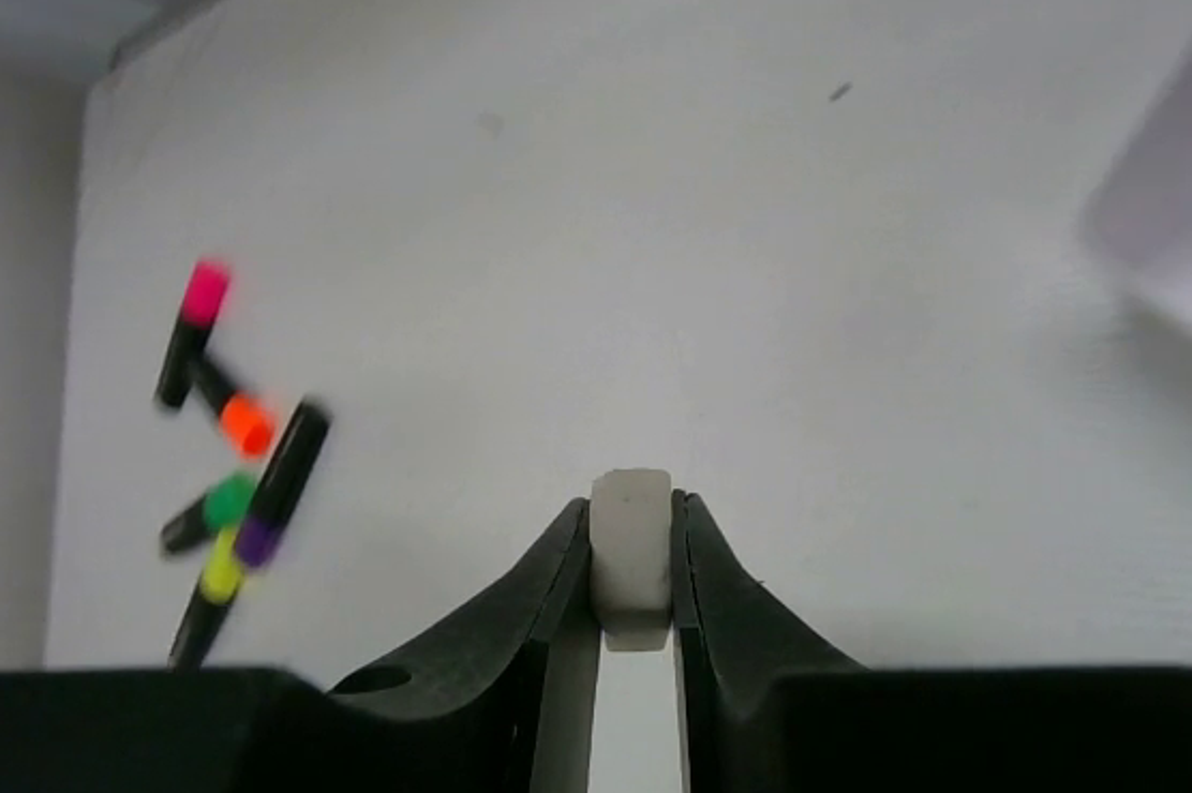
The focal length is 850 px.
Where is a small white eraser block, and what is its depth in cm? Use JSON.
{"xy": [629, 504], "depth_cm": 13.0}
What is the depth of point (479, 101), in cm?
41.2
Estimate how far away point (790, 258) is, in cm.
30.6
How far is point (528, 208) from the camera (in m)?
0.39
